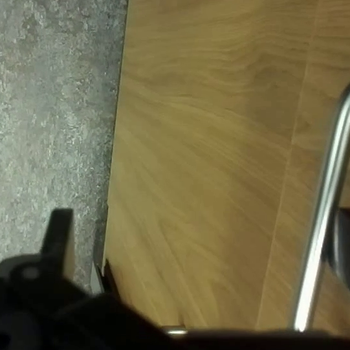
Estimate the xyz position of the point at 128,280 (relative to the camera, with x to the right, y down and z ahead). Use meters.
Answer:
(-0.072, 0.164, 0.733)

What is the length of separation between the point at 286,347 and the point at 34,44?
31.82 inches

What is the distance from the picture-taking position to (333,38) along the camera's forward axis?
0.251m

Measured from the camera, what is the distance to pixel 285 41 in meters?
0.299

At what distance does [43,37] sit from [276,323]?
0.682 m

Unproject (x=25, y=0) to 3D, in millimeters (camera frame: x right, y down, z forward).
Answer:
(-258, -302, 786)

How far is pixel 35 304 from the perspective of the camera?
10.2cm

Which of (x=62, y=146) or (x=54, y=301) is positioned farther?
(x=62, y=146)

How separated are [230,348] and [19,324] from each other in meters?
0.050

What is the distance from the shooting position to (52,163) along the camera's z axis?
2.902 ft

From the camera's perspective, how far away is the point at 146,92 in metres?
0.659

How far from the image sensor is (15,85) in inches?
32.34

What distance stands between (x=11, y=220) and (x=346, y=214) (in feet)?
2.702

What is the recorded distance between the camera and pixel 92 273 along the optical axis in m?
0.972

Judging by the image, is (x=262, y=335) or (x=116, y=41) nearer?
(x=262, y=335)

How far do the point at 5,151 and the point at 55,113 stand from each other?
4.72 inches

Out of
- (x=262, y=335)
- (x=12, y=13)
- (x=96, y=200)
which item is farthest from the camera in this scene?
(x=96, y=200)

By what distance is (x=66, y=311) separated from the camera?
3.66 inches

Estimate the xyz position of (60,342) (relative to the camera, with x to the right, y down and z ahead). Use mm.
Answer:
(-23, 34, 94)

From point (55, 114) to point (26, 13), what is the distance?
0.186m

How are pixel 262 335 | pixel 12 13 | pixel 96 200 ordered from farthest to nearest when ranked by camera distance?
pixel 96 200
pixel 12 13
pixel 262 335

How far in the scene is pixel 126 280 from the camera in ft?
2.480

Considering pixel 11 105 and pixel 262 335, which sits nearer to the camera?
pixel 262 335
